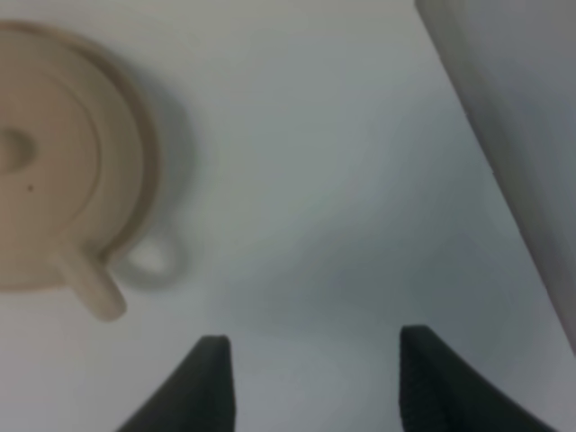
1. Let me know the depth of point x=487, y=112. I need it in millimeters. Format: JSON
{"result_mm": 290}
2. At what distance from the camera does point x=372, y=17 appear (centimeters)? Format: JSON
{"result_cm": 26.3}
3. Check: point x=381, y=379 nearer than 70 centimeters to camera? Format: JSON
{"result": true}
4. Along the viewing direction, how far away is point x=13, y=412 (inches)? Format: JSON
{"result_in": 8.7}
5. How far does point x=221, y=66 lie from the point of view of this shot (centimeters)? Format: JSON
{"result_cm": 23.9}
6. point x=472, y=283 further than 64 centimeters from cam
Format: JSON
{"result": false}
